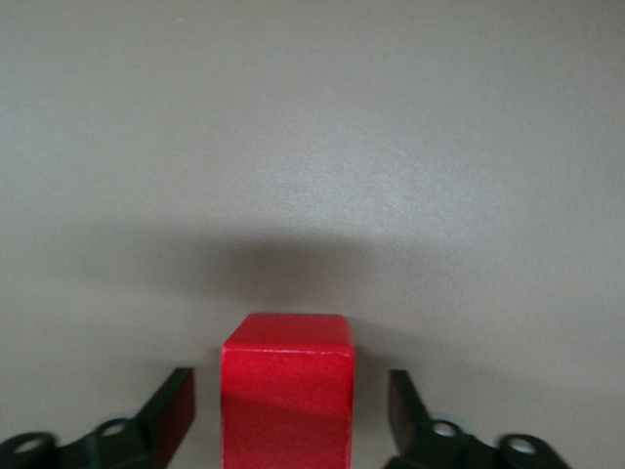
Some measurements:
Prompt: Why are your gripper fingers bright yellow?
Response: They aren't yellow; the gripper fingers are black.

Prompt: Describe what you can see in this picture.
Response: A red block sits between two black gripper fingers, against a plain, light grey surface with soft shadows on it.

Prompt: What is the direct line distance between pixel [404, 410] and pixel [148, 88]? Give it in cm. Leave out the unit.
Response: 17.8

Prompt: Along the viewing direction, how far away is the red block at [287, 386]? Give it in cm. Leave out the unit.
Response: 13.8

Prompt: What's the depth of pixel [377, 62] in this frame? Give it in cm. Leave out the unit.
Response: 17.8

Prompt: need distance the red block at [287, 386] to pixel [396, 390]
Give it in cm. Leave out the unit.
Response: 4.0

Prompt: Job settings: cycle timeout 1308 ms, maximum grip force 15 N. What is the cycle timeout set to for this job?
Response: 1308 ms

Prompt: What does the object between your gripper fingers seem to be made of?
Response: It seems to be made of painted wood.

